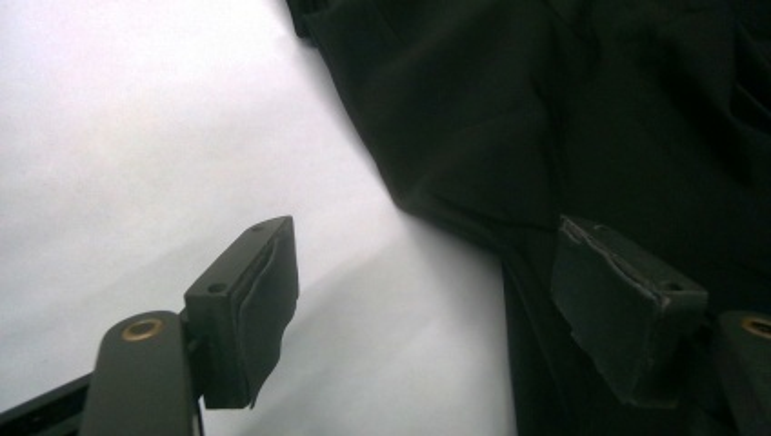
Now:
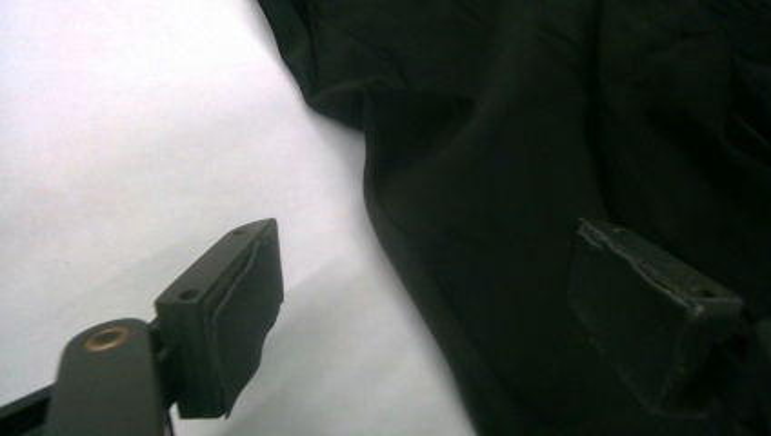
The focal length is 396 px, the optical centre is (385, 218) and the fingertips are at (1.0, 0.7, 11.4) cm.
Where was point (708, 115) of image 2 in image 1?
[712, 87]
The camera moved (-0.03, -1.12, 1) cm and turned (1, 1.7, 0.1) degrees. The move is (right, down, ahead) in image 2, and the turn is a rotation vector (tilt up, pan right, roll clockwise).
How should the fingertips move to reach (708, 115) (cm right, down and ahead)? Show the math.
In image 1: (712, 87)
Lens distortion: small
Without the rotation = (712, 87) rotated by (-1, -1.7, -0.1) degrees = (691, 97)
Parallax in y = 97 − 115 = -18 px
Pixels from centre = 97 − 218 = -121 px
Depth = (focal length × move down − pixels from centre × move ahead) ÷ parallax = (396 × (-1.12) − (-121) × 1) ÷ (-18) = (-443.52 − (-121)) ÷ (-18) = -322.52 ÷ (-18) = 17.9 cm
Right of the camera ≈ 14.8 cm
Down from the camera ≈ -4.7 cm
From the fingertips = (right, down, depth) − fingertips = (14.8, -4.7, 17.9) − (1.0, 0.7, 11.4) = (13.8, -5.4, 6.5) cm
If I closed now, would that point be between the fingertips? no
